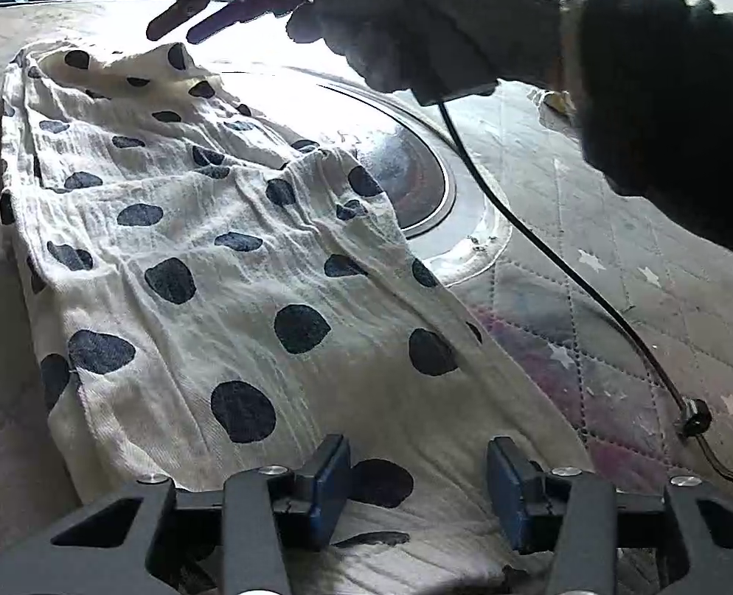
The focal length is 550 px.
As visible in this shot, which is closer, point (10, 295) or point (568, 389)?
point (10, 295)

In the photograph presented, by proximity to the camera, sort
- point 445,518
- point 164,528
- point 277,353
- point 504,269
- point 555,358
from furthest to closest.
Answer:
point 504,269
point 555,358
point 277,353
point 445,518
point 164,528

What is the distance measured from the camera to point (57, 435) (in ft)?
0.451

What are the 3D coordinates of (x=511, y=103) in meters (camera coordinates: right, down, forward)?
(0.163, -0.226, 0.593)

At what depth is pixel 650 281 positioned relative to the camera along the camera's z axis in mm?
370

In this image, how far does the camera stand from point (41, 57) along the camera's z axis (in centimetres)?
31.6

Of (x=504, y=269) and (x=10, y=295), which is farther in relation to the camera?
(x=504, y=269)

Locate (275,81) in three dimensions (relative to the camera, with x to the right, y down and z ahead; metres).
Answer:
(-0.079, -0.181, 0.434)

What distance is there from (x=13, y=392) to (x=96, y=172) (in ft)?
0.441

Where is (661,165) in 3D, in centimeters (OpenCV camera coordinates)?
(14.0, -6.5, 23.1)

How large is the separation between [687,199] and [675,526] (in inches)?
8.34

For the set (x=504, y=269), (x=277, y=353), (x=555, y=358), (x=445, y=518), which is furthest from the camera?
(x=504, y=269)

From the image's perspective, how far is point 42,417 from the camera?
165 mm

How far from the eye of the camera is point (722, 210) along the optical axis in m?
0.225

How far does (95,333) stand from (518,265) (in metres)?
0.244

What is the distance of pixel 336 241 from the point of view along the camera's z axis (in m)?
0.240

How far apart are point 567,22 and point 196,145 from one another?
0.701 ft

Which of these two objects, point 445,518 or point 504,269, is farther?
point 504,269

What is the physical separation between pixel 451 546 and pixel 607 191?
0.425 m

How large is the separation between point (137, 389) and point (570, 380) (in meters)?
0.202

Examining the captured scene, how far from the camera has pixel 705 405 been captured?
0.841 feet

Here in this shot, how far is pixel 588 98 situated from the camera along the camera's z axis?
0.233m

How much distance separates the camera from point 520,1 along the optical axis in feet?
0.712
